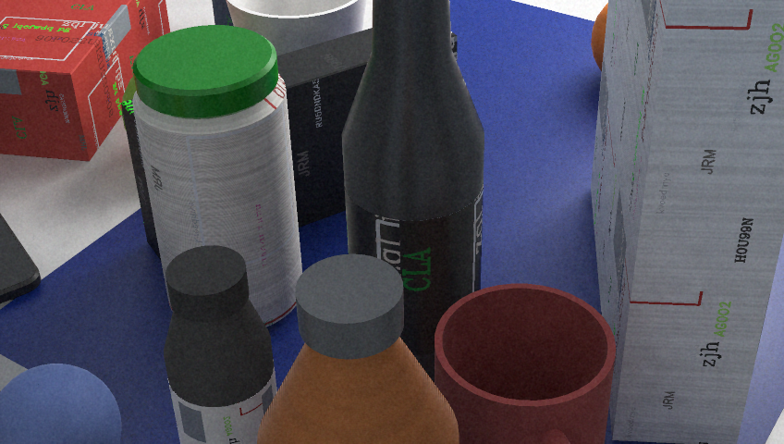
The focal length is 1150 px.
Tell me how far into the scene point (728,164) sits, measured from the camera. 43.4 cm
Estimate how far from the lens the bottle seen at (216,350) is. 43.5 cm
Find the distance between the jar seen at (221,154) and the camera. 52.0 cm
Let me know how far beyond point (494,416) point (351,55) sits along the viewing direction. 21.2 cm
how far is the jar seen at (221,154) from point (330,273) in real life 20.9 cm
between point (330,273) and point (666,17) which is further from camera point (666,17)
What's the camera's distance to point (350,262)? 32.9 cm
